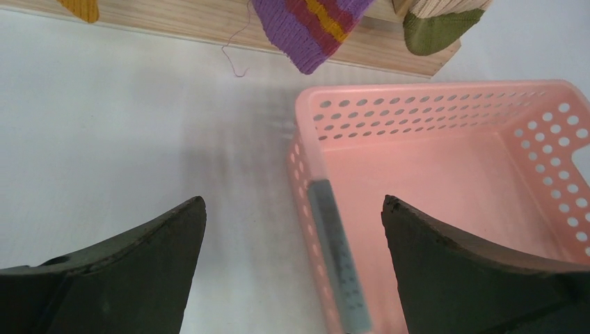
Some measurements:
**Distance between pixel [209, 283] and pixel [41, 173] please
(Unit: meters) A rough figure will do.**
0.14m

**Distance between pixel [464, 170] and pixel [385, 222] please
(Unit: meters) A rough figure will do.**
0.23m

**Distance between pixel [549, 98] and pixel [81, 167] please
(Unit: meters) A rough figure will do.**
0.43m

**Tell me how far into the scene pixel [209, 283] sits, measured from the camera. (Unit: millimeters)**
208mm

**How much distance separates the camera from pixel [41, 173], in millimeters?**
206mm

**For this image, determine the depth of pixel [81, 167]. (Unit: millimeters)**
215mm

